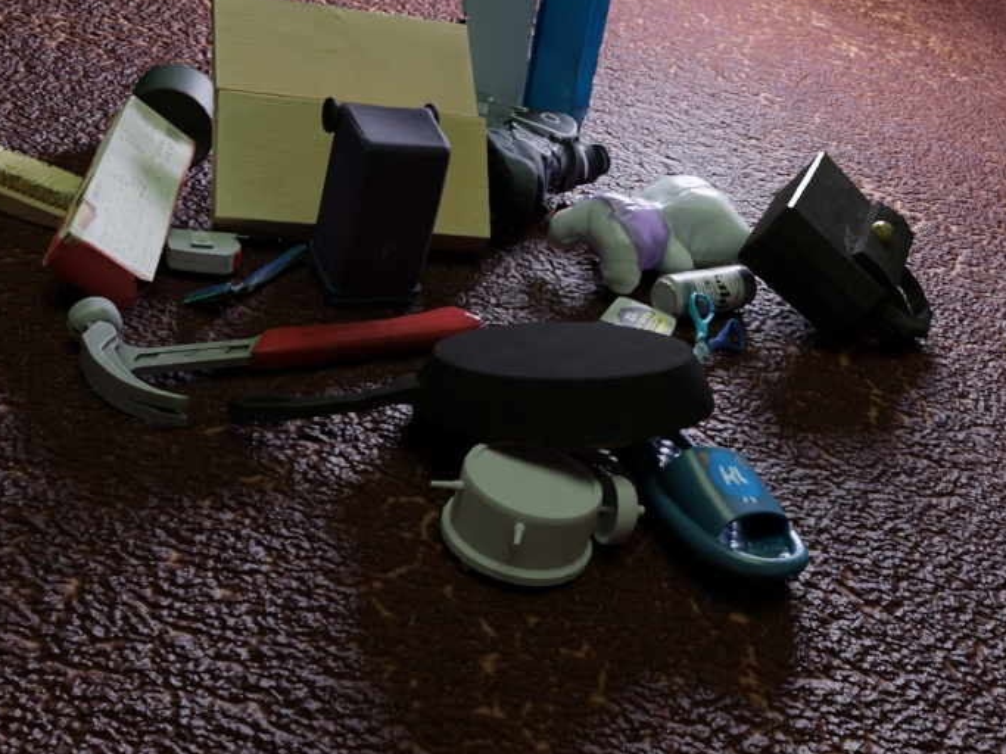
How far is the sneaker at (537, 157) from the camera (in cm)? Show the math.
Edges: (487, 162), (611, 162)
Physical size across the view ≈ 12.7 cm
Apparent size = 611 - 487 = 124 px
Focal length ≈ 1350 px
Depth = focal length · physical size / apparent size = 1350 · 12.7 / 124 = 138.3 cm
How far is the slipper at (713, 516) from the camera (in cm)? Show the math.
Edges: (675, 433), (779, 581)
Physical size across the view ≈ 13.3 cm
Apparent size = √((779 - 675)² + (581 - 433)²) = 181 px
Depth = focal length · physical size / apparent size = 1350 · 13.3 / 181 = 99.2 cm
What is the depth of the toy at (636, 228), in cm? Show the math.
Edges: (553, 244), (725, 194)
Physical size across the view ≈ 17.7 cm
Apparent size = √((725 - 553)² + (244 - 194)²) = 179 px
Depth = focal length · physical size / apparent size = 1350 · 17.7 / 179 = 133.5 cm
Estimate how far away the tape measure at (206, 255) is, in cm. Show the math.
Edges: (164, 249), (239, 255)
Physical size across the view ≈ 6.4 cm
Apparent size = √((239 - 164)² + (255 - 249)²) = 75 px
Depth = focal length · physical size / apparent size = 1350 · 6.4 / 75 = 115.2 cm
